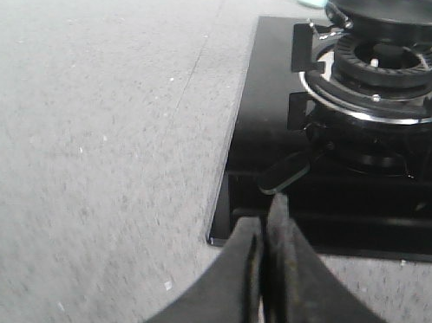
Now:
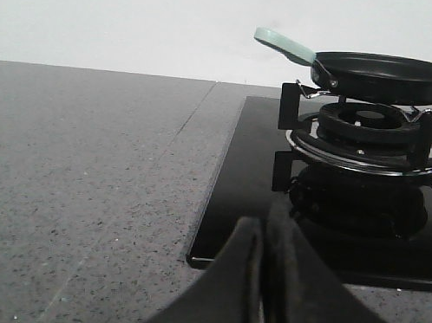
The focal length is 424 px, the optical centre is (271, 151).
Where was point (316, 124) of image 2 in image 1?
[331, 61]
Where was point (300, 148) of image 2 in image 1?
[314, 93]
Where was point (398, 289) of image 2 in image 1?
[402, 261]
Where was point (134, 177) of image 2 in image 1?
[151, 140]
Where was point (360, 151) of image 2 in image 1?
[375, 97]
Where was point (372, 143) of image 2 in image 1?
[388, 86]
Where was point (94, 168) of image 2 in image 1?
[112, 131]
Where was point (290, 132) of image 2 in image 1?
[303, 73]
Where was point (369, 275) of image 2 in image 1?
[375, 249]
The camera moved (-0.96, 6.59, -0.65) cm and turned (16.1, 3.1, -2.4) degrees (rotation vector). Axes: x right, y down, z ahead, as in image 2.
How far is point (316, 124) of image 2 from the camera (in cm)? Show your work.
Same point in image 1: (331, 61)
Lens distortion: small
Without the rotation = (331, 61) rotated by (-16.1, -3.1, 2.4) degrees = (308, 184)
Parallax in y = 184 - 124 = 60 px
Pixels from centre = 184 - 151 = 33 px
Depth = (focal length · move down - pixels from centre · move ahead) / parallax = (424 · 6.59 - 33 · (-0.65)) / 60 = (2794.16 - (-21.45)) / 60 = 2815.61 / 60 = 46.9 cm
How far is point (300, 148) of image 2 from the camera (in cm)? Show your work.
Same point in image 1: (314, 93)
Lens distortion: small
Without the rotation = (314, 93) rotated by (-16.1, -3.1, 2.4) degrees = (291, 214)
Parallax in y = 214 - 148 = 66 px
Pixels from centre = 214 - 151 = 63 px
Depth = (focal length · move down - pixels from centre · move ahead) / parallax = (424 · 6.59 - 63 · (-0.65)) / 66 = (2794.16 - (-40.95)) / 66 = 2835.11 / 66 = 43.0 cm
